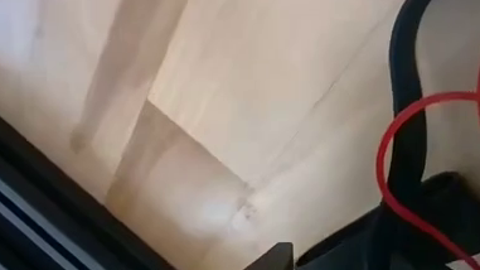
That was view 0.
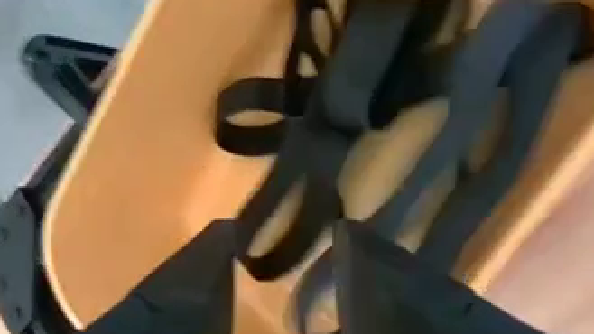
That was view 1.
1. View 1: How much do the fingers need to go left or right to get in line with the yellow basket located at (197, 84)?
26mm to the left
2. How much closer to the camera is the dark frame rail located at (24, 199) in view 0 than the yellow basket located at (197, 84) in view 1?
82mm
